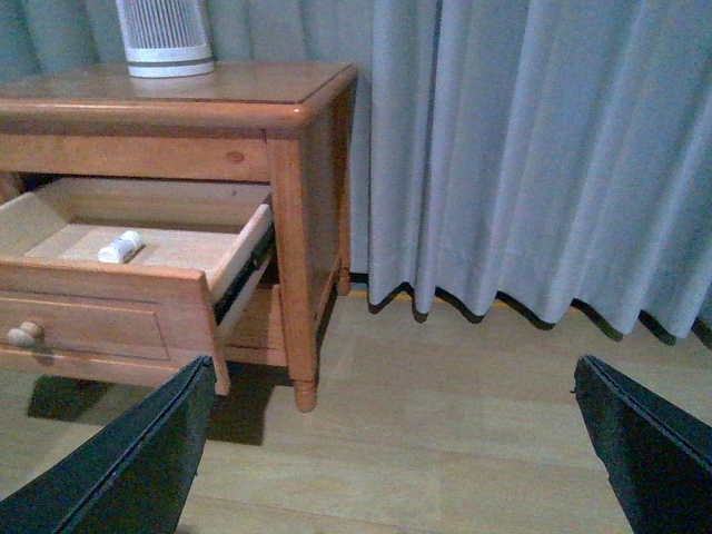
Query: The pale wood floor at (445, 423) from the nightstand at (295, 146), distance? Use cm. A rough figure will do. Leave out the unit.
Result: 52
Query: Give the depth of the nightstand at (295, 146) relative to the camera. Use cm. A rough figure will do. Leave out the unit.
Result: 50
Query: The point at (645, 115) is how far from the camera? Use cm. A rough figure will do. Leave out the unit.
Result: 73
Query: Distance from camera to the pale wood floor at (445, 423): does it exceed 200 cm?
Result: No
Query: Between the point at (505, 30) and the point at (658, 97), what's the distance? Use cm. A rough figure will do. Leave out the unit.
Result: 27
